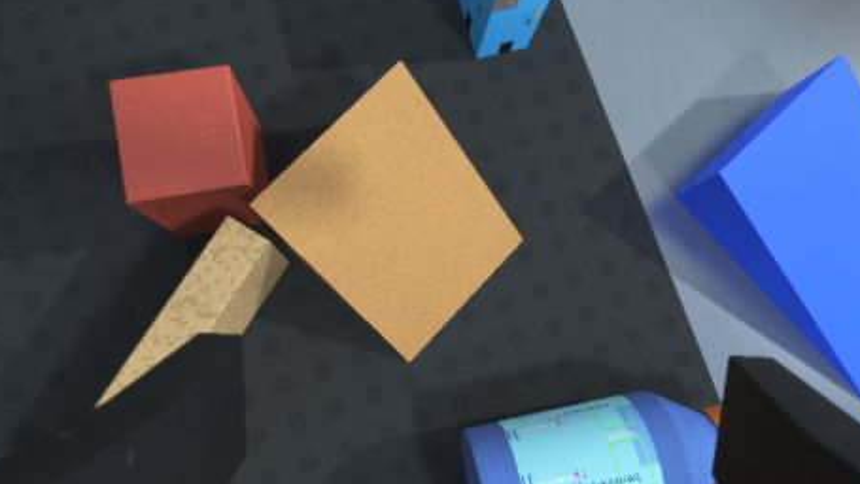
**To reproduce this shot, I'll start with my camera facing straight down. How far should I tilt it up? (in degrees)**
~11°

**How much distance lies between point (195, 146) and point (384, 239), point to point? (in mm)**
~82 mm

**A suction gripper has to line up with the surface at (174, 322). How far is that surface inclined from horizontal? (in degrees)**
~0°

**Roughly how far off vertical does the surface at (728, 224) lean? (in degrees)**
~0°

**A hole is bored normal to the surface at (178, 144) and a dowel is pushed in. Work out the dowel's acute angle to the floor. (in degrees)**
~90°

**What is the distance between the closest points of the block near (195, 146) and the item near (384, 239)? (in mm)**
~6 mm

